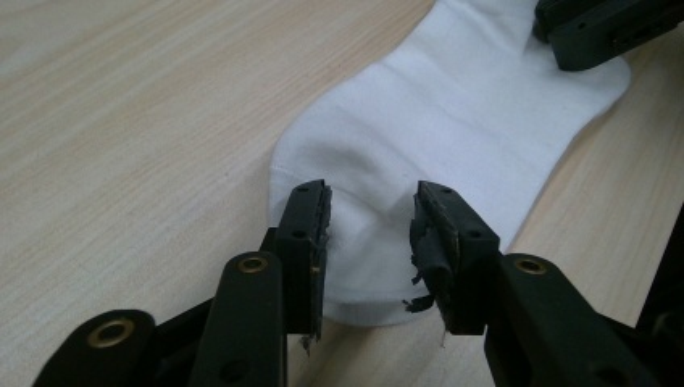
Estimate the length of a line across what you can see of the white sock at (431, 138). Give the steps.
True size ~ 8.2 cm
Endpoints: (367, 66), (515, 232)
Apparent size = sqrt((515 - 367)**2 + (232 - 66)**2) = 222 px
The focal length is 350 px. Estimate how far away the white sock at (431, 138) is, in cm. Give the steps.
Distance from the camera = focal length * true size / apparent size = 350 * 8.2 / 222 = 12.9 cm
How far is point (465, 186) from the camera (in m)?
0.12
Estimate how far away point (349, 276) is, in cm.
9.6
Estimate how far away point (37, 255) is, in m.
0.10
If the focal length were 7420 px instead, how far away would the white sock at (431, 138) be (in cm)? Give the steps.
Distance from the camera = focal length * true size / apparent size = 7420 * 8.2 / 222 = 274.1 cm
